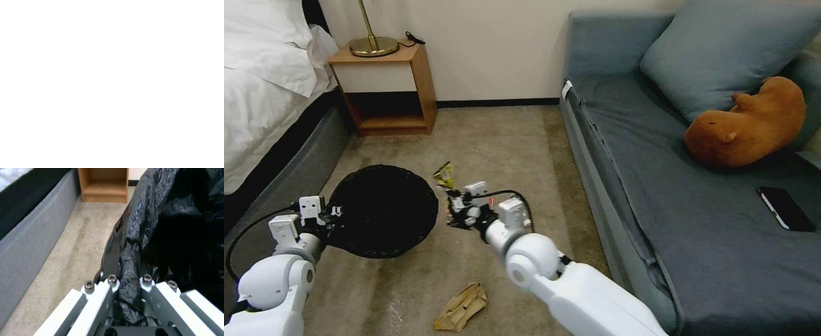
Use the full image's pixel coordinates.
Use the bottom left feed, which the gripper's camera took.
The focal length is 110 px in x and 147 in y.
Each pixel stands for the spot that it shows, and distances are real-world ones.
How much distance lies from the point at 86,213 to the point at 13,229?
20.10 inches

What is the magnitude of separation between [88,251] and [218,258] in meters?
0.56

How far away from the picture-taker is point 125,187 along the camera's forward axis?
3.323ft

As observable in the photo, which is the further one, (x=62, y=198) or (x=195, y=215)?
(x=62, y=198)

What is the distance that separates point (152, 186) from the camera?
134 mm

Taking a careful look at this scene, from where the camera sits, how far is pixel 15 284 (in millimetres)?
456

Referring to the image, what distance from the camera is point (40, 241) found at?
579mm

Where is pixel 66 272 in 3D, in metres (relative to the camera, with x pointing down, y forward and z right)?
(0.076, 0.573, -0.227)

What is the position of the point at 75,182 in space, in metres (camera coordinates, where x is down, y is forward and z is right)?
(-0.452, 0.990, -0.318)

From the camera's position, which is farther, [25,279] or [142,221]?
[25,279]

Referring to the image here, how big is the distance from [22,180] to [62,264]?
332mm

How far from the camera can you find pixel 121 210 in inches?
36.37

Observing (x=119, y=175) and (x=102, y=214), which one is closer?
(x=102, y=214)

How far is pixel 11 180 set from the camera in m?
0.41

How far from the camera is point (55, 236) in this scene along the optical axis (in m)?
0.69

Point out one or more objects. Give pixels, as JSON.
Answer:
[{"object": "crinkled black bag", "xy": [163, 226]}]

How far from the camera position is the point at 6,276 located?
1.377 ft

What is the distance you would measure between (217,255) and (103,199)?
0.92 meters
